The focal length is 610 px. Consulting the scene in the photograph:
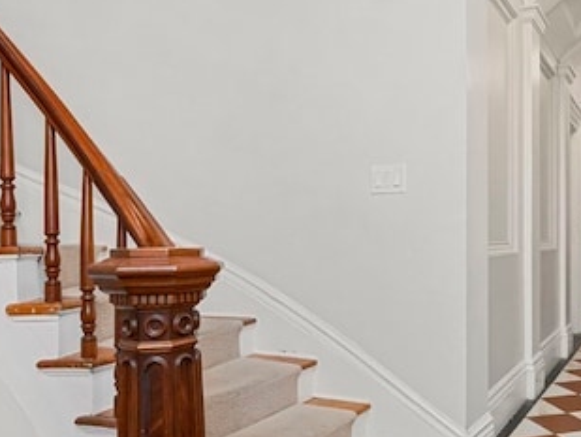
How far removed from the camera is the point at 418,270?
7.73 feet

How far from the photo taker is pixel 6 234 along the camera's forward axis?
73.5 inches

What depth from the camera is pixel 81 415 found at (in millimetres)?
1780

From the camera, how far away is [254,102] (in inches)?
112

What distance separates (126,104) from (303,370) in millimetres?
1593

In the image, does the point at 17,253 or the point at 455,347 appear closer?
the point at 17,253

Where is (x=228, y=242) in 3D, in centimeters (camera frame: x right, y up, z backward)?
(-27, -11, -290)

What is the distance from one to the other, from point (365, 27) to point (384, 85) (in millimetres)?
263

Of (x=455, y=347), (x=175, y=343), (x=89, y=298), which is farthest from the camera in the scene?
(x=455, y=347)

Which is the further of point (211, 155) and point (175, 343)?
point (211, 155)

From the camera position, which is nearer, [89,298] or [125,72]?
[89,298]

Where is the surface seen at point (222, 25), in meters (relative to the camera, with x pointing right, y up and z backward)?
(-0.30, 0.90, -2.94)

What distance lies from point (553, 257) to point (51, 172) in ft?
13.0

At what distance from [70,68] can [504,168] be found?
2.32 meters

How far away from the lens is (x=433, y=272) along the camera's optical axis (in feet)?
7.61

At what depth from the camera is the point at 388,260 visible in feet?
7.98

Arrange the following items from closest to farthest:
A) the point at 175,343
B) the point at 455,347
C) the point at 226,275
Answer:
the point at 175,343
the point at 455,347
the point at 226,275

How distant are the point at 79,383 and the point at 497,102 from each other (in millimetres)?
2405

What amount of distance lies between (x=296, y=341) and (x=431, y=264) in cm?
71

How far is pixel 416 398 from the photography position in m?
2.35

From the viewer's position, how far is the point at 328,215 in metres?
2.60

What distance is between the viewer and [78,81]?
3235mm

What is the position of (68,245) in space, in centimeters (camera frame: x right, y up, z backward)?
(-96, -12, -291)
